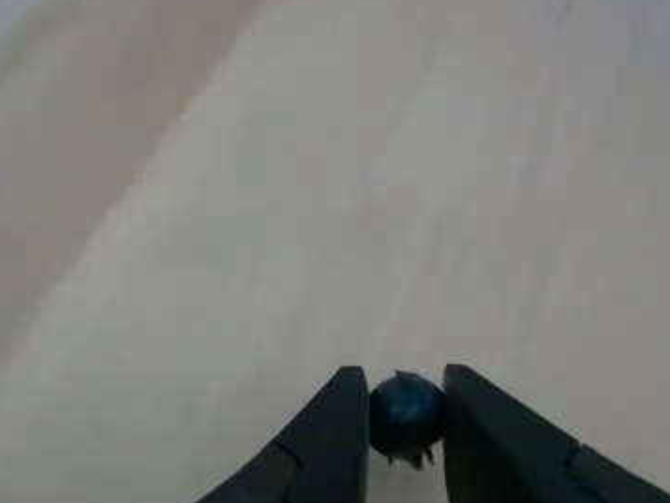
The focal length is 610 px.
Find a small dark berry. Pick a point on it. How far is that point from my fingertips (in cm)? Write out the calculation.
Where the fingertips would meet: pixel (388, 396), depth ≈ 11.0 cm
Small dark berry: pixel (406, 411), depth ≈ 9.7 cm
Ahead = object depth - fingertip depth = 9.7 - 11.0 = -1.3 cm
Right of the fingertips ≈ 0.2 cm
Down from the fingertips ≈ 0.0 cm
Distance = sqrt(ahead^2 + right^2 + down^2) = sqrt((-1.3)^2 + 0.2^2 + 0.0^2) = 1.3 cm
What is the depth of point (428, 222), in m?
0.146
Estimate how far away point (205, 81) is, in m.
0.159
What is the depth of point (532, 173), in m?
0.155
